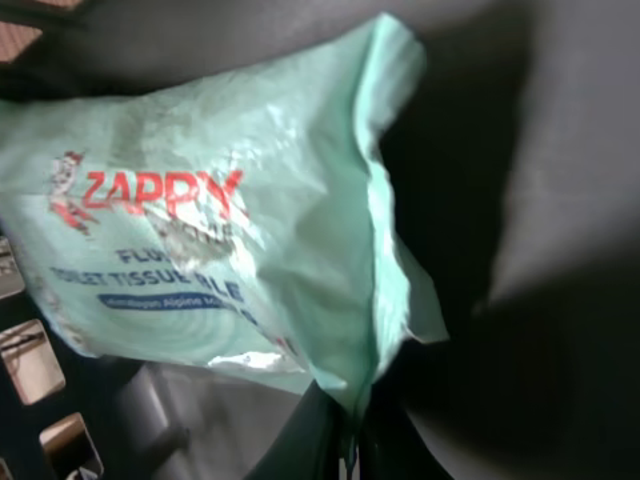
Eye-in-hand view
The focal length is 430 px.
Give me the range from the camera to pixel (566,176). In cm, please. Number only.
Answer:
6.6
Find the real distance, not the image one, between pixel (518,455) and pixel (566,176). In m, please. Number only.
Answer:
0.058
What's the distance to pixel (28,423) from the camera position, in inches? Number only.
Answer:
5.6
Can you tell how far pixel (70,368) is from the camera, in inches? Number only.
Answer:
5.9
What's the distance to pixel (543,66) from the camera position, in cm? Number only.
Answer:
6.4
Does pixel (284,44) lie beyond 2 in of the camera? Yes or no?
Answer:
yes
